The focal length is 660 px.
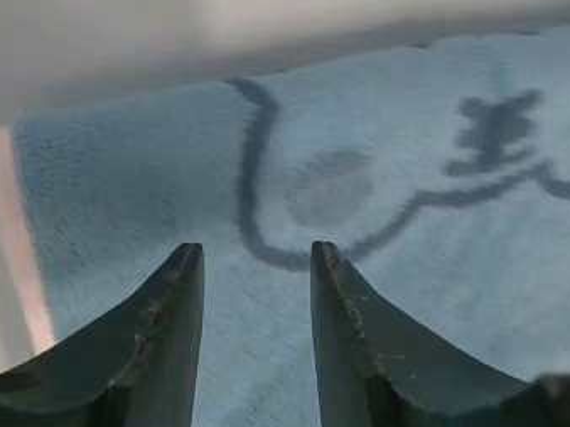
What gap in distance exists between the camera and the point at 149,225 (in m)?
0.15

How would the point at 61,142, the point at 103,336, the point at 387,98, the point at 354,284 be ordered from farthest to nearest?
1. the point at 387,98
2. the point at 61,142
3. the point at 354,284
4. the point at 103,336

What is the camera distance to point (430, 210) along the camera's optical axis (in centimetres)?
19.2

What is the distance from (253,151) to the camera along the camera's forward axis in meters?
0.15

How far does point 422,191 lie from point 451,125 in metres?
0.02

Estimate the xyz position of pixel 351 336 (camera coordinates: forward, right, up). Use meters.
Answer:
(0.091, 0.009, -0.017)

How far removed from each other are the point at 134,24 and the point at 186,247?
55 millimetres

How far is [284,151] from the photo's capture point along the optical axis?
159mm

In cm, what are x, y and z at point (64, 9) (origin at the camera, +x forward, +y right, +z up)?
(14.2, -5.0, 4.6)

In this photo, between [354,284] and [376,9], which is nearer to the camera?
[354,284]

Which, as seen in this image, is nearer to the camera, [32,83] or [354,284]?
[354,284]

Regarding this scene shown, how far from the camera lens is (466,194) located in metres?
0.20

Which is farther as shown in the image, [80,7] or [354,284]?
[80,7]

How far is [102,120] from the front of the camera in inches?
5.62

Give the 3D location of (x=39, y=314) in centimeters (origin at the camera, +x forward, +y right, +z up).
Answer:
(15.3, -5.9, -2.4)

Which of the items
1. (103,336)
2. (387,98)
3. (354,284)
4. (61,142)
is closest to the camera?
(103,336)

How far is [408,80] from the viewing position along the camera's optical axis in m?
0.17

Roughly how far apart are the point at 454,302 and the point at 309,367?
59 mm

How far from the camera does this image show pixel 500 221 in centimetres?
21.1

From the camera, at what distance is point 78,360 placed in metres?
0.08

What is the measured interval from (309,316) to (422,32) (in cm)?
8.5

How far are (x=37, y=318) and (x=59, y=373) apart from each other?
87 mm

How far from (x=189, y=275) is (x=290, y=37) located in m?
0.07
